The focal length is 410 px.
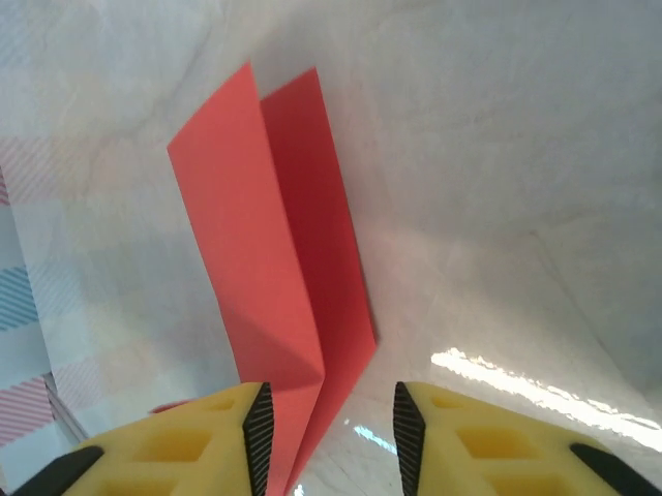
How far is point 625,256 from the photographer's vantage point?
0.285 feet

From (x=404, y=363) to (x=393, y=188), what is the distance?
0.190ft

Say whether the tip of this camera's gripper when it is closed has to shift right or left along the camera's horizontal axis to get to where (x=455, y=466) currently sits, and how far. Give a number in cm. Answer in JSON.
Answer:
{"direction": "right", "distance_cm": 1.7}

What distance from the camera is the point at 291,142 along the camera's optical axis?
0.471 feet

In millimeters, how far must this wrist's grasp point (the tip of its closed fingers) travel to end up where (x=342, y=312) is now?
49

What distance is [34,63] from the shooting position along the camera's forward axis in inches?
12.38

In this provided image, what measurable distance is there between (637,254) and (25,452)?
80.5cm

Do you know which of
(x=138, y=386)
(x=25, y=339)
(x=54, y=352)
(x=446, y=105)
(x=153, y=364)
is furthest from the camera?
(x=25, y=339)

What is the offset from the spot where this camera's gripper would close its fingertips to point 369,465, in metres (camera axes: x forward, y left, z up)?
(0.066, -0.016, -0.050)

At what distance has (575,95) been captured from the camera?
0.283ft

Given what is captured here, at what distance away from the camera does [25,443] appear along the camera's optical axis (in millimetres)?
612

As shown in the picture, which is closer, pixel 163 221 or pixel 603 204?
pixel 603 204

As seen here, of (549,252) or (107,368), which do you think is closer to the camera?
(549,252)

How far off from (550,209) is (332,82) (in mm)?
75

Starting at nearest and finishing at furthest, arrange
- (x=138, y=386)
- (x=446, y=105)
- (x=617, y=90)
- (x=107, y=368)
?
1. (x=617, y=90)
2. (x=446, y=105)
3. (x=138, y=386)
4. (x=107, y=368)

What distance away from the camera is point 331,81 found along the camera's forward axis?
128 millimetres

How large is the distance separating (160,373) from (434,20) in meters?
0.28

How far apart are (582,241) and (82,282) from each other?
39.2 centimetres

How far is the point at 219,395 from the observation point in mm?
82

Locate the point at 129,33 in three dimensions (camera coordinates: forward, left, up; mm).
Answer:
(205, 100, 110)

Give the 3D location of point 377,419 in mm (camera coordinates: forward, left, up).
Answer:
(150, -19, -63)

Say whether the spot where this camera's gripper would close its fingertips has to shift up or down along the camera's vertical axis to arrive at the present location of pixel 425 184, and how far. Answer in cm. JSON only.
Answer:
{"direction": "up", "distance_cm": 5.3}

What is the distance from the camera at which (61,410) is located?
57.7 centimetres

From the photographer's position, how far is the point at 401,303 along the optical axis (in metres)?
0.13

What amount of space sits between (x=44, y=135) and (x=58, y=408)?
1.462 ft

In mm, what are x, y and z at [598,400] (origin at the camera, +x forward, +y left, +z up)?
(97, -66, -36)
